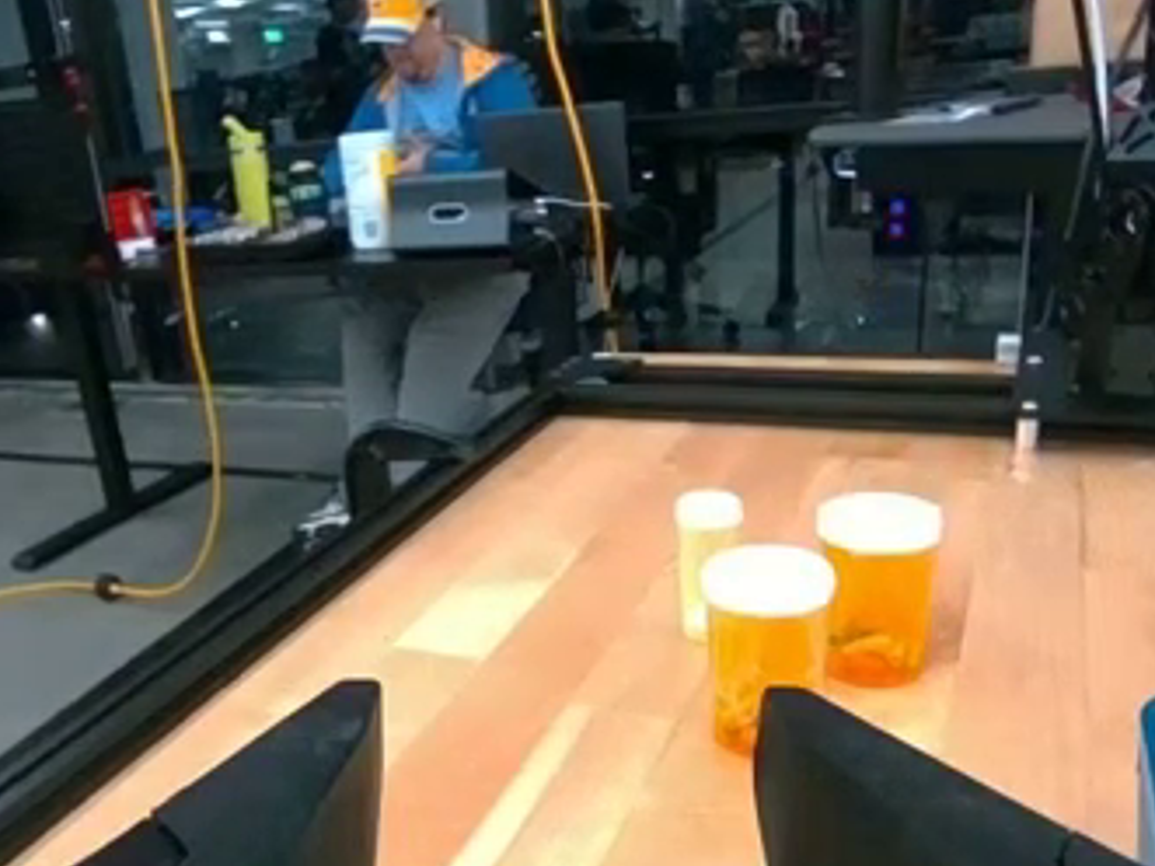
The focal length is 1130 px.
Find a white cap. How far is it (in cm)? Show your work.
Pixel: (877, 522)
Edges: (818, 523), (940, 523)
Apparent size = 940 − 818 = 122 px
Real size ≈ 4.5 cm
Distance from the camera = focal length × real size ÷ apparent size = 1130 × 4.5 ÷ 122 = 41.7 cm
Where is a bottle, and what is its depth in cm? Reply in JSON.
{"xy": [249, 162], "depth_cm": 238.9}
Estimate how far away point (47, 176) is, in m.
2.409
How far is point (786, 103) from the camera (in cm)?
297.6
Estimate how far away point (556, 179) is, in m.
2.424
